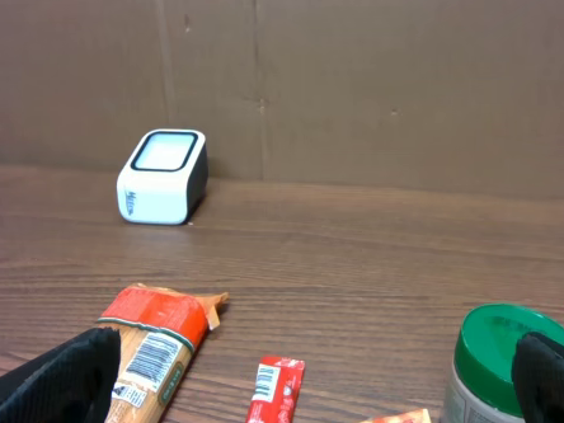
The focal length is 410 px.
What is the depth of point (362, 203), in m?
0.574
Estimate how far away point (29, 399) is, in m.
0.067
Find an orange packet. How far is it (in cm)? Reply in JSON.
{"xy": [161, 318], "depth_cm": 32.0}
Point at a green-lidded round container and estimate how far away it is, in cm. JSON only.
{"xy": [497, 323], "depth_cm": 24.2}
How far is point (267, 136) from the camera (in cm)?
61.8
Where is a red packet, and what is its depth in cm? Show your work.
Position in the image: (280, 372)
Opposite edges: (255, 391), (295, 400)
Size in the image = sqrt((295 - 255)**2 + (400 - 391)**2) = 41 px
Real size ~ 2.8 cm
Depth = focal length * real size / size in the image = 410 * 2.8 / 41 = 28.0 cm
